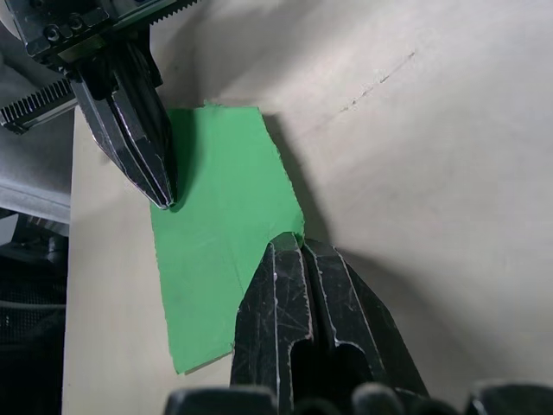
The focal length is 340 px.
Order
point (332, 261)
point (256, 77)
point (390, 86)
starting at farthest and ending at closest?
point (256, 77) > point (390, 86) > point (332, 261)

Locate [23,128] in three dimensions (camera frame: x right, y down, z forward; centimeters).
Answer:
(-12.3, -3.7, 16.2)

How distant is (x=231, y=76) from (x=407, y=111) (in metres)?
0.088

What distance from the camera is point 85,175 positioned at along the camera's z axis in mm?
197

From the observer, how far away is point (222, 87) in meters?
0.161

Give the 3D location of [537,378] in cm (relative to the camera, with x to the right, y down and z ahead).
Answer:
(5.6, 3.7, 7.1)

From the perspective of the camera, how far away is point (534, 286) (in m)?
0.077

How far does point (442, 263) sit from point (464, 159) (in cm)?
3.0

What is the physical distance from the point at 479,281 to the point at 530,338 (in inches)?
0.59

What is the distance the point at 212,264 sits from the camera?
0.124 m

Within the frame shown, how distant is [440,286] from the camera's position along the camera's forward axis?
3.39 inches

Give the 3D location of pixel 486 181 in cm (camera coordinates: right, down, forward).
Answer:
(5.6, -0.6, 8.9)

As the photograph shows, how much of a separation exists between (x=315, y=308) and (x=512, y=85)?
8.3cm

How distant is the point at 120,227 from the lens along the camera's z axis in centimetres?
16.5

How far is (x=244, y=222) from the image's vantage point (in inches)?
4.80

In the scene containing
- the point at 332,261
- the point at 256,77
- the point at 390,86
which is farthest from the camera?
the point at 256,77

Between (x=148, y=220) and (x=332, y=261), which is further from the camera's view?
(x=148, y=220)

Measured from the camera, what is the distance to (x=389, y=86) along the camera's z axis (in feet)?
0.374

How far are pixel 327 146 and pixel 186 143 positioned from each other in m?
0.069

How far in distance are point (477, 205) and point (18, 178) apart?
561 millimetres

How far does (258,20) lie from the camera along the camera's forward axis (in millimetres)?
161

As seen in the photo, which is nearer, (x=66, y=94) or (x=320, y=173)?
(x=320, y=173)
